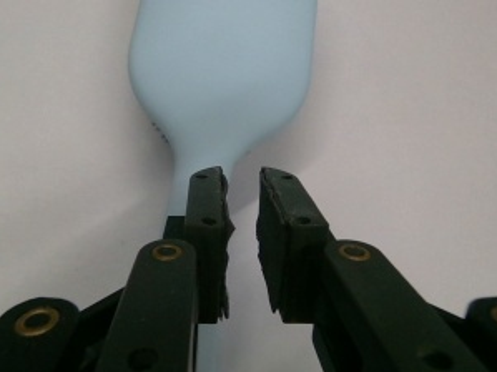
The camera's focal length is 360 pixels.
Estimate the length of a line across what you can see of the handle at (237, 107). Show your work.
Real size ≈ 5.9 cm
Endpoints: (143, 107), (300, 107)
Apparent size = 300 - 143 = 157 px
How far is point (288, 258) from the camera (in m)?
0.078
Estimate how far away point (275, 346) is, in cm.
13.9
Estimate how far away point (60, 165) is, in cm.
15.3
